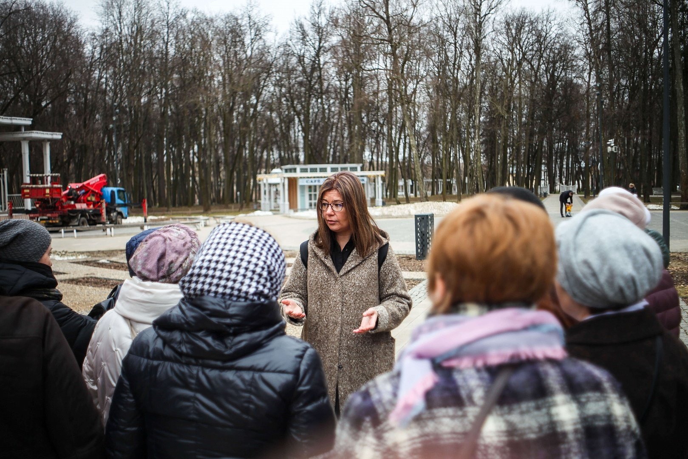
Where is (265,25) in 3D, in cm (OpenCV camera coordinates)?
(-590, -1532, 4584)

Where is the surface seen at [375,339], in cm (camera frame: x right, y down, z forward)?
(16, 57, 314)

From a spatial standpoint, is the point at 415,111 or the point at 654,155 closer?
the point at 415,111

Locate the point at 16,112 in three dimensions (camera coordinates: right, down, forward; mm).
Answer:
(-22505, -8023, 42031)

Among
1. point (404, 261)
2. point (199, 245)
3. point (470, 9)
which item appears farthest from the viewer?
point (470, 9)

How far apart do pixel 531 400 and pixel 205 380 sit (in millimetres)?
1036

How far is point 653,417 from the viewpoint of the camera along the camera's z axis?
5.53 feet

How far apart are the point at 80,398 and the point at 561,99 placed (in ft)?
191

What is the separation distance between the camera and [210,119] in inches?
1827

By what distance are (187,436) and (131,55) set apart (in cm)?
4671

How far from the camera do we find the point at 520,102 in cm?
4772

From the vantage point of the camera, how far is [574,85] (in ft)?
175

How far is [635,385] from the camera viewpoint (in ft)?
5.46

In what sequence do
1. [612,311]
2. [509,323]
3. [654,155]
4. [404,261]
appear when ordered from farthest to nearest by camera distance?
[654,155] → [404,261] → [612,311] → [509,323]

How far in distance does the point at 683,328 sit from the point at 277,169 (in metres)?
44.4

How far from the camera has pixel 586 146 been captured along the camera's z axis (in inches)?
2020

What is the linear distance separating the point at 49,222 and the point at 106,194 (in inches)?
235

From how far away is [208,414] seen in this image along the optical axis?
1.86m

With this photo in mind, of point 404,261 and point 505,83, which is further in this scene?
point 505,83

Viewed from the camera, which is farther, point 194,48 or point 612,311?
point 194,48

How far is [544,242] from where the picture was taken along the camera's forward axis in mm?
1222

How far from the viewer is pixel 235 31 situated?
148ft

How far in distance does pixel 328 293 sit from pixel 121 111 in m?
47.3
